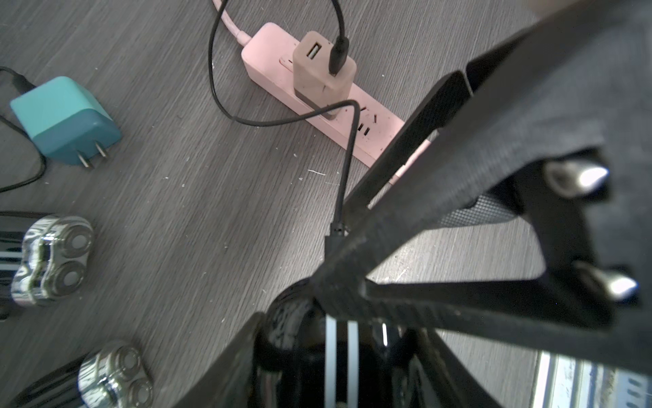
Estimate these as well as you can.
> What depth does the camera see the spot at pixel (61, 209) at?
The image puts the spot at pixel (61, 209) at a depth of 17.4 centimetres.
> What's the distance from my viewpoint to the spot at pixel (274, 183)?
In this image, the depth of the spot at pixel (274, 183) is roughly 20.5 centimetres.
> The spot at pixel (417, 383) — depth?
The z-distance from the camera to the spot at pixel (417, 383) is 6.7 centimetres.
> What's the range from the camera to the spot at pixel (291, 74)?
From the viewpoint of this photo, the spot at pixel (291, 74) is 19.6 centimetres away.
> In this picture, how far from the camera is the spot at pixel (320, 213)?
The spot at pixel (320, 213) lies at roughly 20.8 centimetres from the camera.
